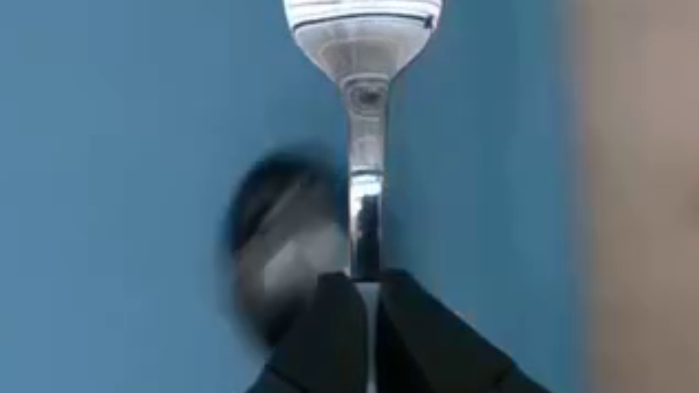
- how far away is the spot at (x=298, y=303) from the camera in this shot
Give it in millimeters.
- Roughly 153 millimetres.
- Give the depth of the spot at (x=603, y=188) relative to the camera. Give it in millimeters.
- Roughly 156 millimetres.
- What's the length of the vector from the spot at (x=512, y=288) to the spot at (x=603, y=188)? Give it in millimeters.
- Roughly 28 millimetres.
